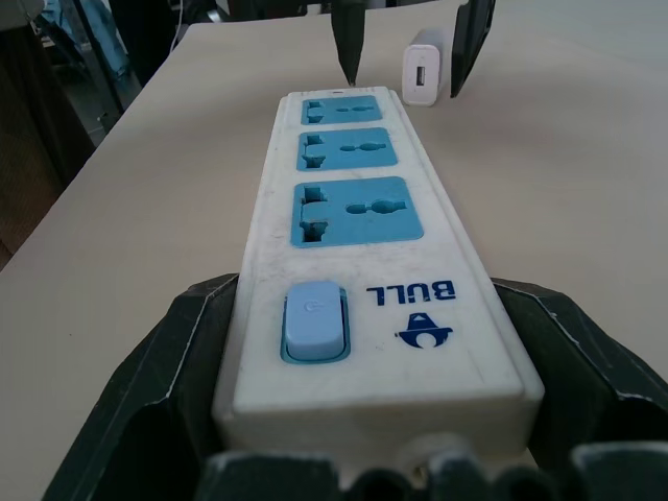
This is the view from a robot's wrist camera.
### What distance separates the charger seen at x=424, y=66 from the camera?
Roughly 9.8 in.

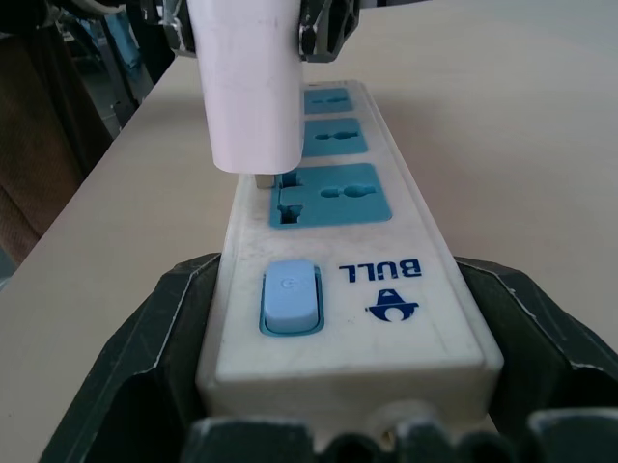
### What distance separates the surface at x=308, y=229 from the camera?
Roughly 3.8 in.

